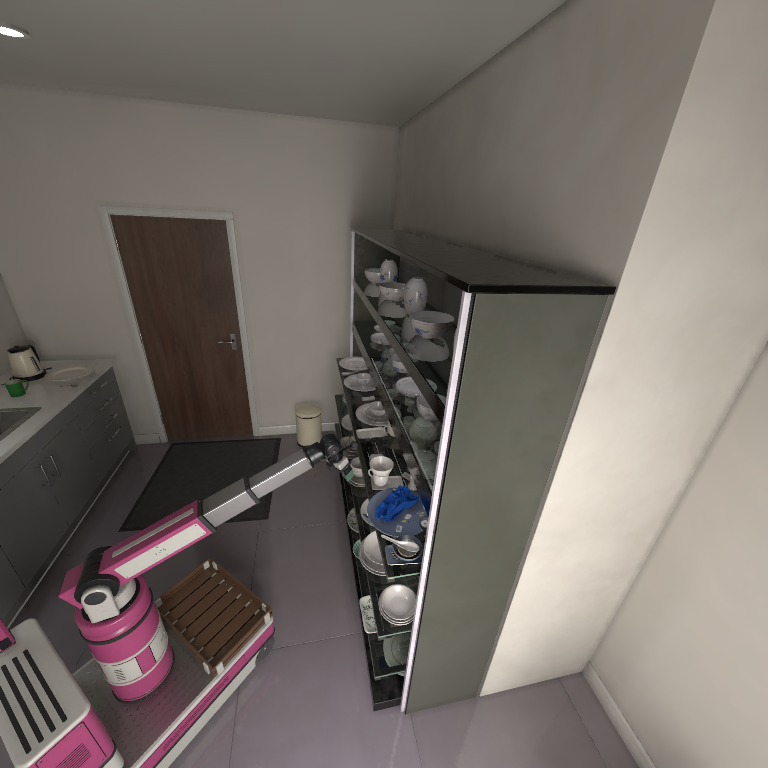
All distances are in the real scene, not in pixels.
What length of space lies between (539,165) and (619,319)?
597 mm

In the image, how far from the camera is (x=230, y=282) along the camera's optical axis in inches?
116.37

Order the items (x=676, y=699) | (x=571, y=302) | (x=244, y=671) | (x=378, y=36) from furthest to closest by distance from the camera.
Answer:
(x=244, y=671) → (x=676, y=699) → (x=378, y=36) → (x=571, y=302)

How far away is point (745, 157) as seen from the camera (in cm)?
80.5

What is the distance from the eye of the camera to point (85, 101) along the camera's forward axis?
230.2cm

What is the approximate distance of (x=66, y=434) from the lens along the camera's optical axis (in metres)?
2.363

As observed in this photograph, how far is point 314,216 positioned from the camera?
112.84 inches

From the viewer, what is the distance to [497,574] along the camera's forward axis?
4.383 feet

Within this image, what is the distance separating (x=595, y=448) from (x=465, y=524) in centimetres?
48.0

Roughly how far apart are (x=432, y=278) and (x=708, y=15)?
147.2 centimetres

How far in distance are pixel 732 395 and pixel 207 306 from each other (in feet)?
10.727

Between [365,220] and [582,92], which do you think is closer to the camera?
[582,92]

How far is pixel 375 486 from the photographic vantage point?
1654 mm

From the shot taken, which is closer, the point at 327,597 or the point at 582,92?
the point at 582,92

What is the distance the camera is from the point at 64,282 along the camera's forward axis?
106.87 inches

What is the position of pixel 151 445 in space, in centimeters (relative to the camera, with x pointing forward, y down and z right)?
(339.7, 58.5, -221.0)

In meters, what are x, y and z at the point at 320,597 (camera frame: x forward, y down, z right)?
(2.174, 1.299, -0.386)

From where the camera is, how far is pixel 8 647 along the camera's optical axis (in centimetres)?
124.1

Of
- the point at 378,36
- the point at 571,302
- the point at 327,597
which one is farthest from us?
the point at 327,597

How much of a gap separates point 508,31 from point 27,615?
354.6 cm

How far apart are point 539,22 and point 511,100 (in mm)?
203

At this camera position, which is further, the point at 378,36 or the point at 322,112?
the point at 322,112

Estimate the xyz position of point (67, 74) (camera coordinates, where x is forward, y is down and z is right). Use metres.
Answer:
(1.946, -1.685, -1.724)
